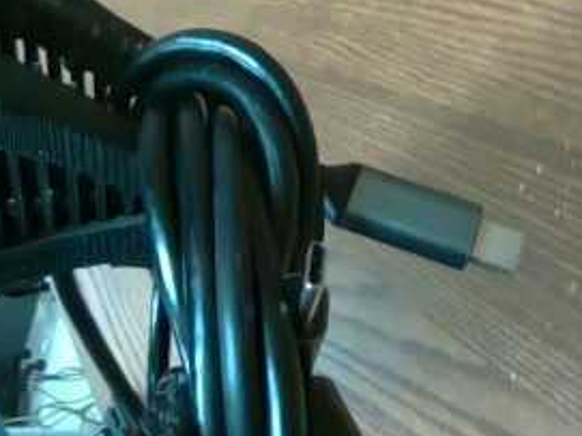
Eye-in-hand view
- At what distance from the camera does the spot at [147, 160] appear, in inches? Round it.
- 4 in from the camera.
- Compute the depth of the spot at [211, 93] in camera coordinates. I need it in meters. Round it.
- Looks like 0.11 m.
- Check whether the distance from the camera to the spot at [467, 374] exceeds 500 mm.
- no
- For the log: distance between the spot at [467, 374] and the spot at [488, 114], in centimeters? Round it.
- I'd say 11 cm.
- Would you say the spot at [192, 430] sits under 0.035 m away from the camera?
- no
